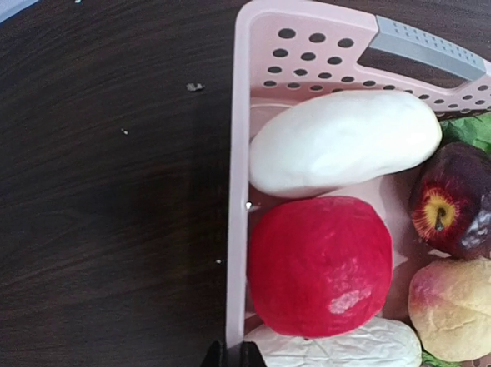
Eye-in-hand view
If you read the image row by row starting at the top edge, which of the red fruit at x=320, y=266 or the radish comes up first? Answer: the radish
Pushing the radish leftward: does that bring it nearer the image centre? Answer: yes
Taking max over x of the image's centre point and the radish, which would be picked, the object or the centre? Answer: the object
